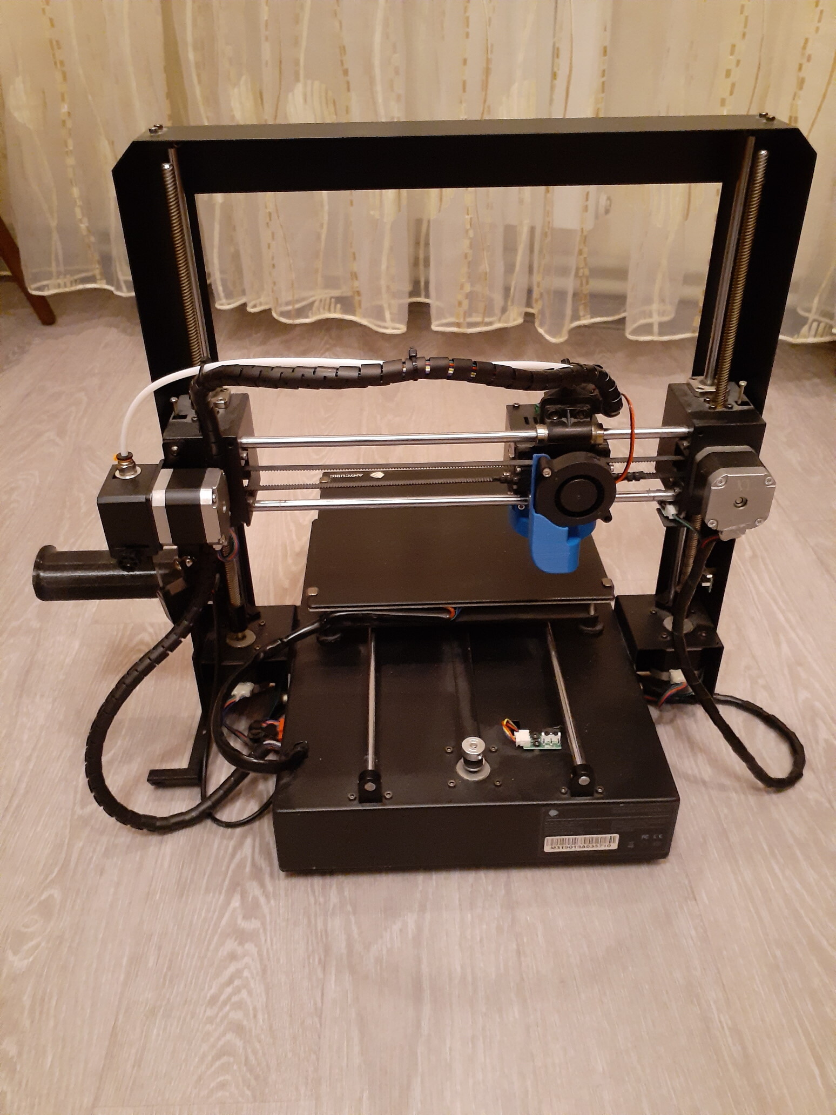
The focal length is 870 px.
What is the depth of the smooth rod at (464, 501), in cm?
60.5
